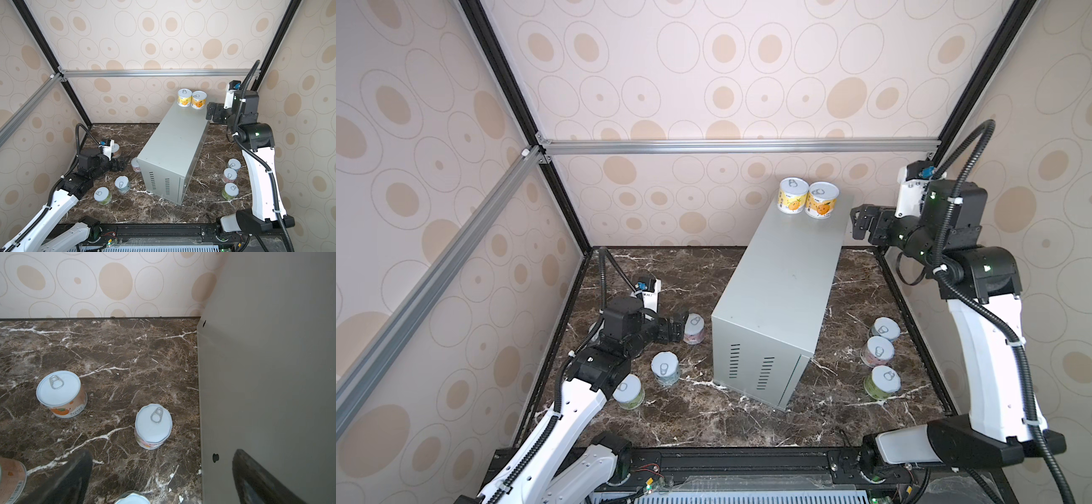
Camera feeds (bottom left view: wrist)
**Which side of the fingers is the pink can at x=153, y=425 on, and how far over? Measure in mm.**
Left by 13 millimetres.

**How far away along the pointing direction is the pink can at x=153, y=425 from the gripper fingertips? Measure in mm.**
Around 149 millimetres.

